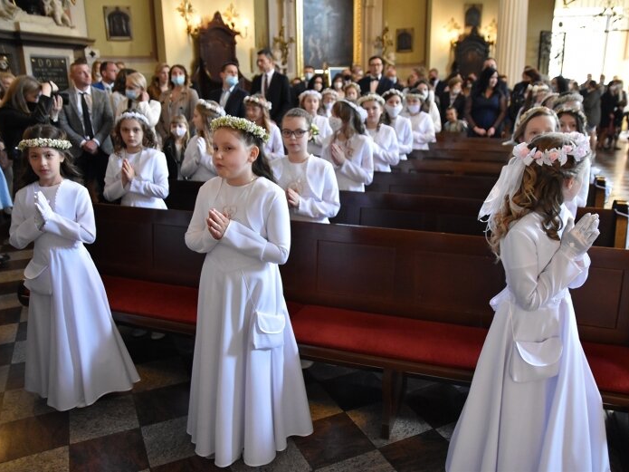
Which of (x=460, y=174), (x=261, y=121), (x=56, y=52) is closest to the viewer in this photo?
(x=261, y=121)

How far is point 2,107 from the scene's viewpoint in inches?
208

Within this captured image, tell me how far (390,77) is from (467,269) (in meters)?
8.05

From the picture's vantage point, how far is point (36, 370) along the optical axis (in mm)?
3046

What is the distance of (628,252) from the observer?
251 centimetres

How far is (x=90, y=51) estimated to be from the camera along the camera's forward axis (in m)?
11.8

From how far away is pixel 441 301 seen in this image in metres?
2.91

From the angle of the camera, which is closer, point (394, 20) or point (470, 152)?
point (470, 152)

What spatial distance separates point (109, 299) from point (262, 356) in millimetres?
1485

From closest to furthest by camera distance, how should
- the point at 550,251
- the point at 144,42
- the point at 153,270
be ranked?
the point at 550,251 → the point at 153,270 → the point at 144,42

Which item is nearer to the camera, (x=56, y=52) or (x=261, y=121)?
(x=261, y=121)

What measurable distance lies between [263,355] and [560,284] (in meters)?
1.29

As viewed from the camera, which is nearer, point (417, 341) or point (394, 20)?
point (417, 341)

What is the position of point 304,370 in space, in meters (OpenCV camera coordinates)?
(-0.06, 0.87, 3.40)

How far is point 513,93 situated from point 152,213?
8.47 m

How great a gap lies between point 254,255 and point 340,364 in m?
0.83

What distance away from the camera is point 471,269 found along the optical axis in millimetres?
2845

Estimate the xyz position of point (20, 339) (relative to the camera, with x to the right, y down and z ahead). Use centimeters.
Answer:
(-216, 76, 394)

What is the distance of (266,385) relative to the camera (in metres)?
2.42

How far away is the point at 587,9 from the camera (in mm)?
19072

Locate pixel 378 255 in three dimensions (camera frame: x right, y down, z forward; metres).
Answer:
(0.37, 0.11, 3.02)

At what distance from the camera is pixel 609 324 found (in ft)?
8.51

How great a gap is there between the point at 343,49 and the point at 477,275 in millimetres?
17226
